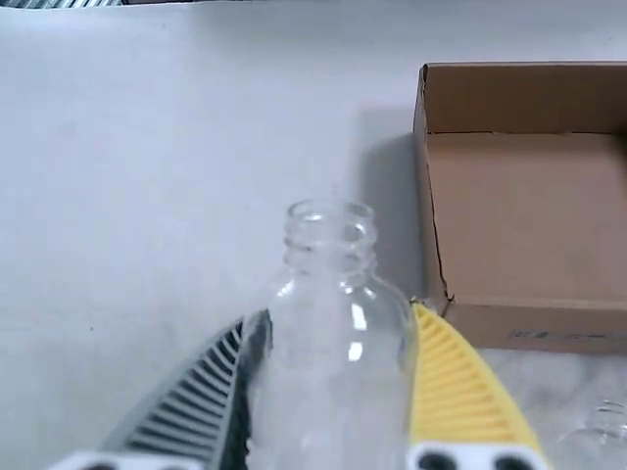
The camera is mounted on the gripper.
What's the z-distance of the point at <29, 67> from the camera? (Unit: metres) ~0.385 meters
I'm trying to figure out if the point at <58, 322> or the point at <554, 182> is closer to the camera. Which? the point at <58, 322>
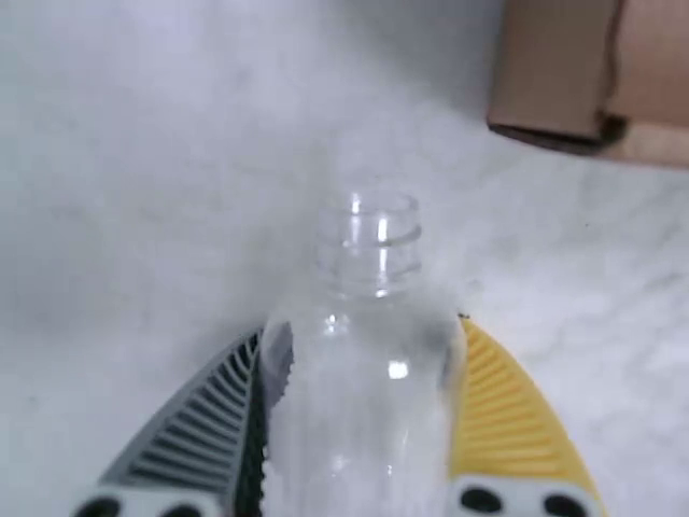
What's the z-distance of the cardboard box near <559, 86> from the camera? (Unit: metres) ~0.070 meters
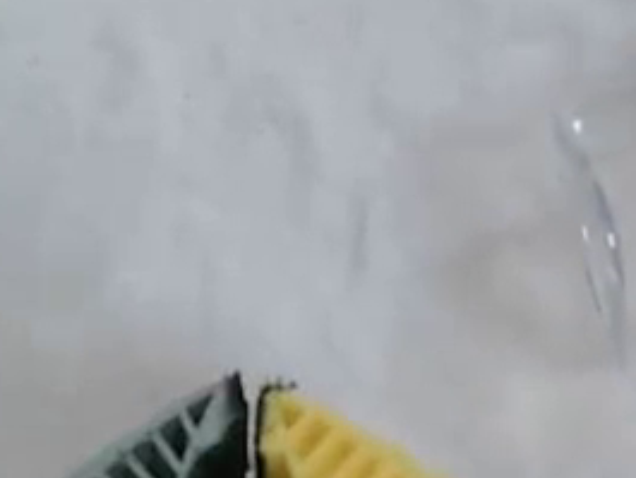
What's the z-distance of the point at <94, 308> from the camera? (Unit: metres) ~0.185 meters
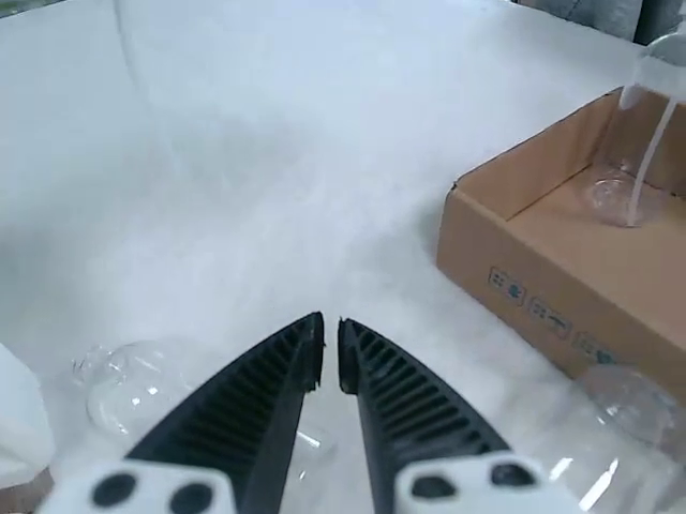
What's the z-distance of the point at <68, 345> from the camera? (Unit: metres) ~0.235 meters
